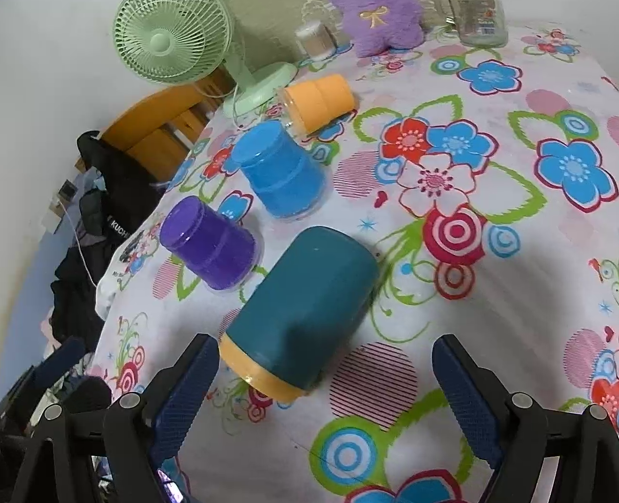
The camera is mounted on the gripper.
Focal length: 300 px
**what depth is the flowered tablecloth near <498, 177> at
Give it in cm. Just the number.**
20.3

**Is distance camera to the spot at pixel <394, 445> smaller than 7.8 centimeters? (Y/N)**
N.

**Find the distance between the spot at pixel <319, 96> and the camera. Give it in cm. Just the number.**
30.9

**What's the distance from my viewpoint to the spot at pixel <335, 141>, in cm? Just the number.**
32.6

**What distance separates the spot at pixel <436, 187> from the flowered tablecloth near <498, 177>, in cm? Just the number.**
5.5

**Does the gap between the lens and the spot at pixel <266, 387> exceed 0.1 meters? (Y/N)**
Y.

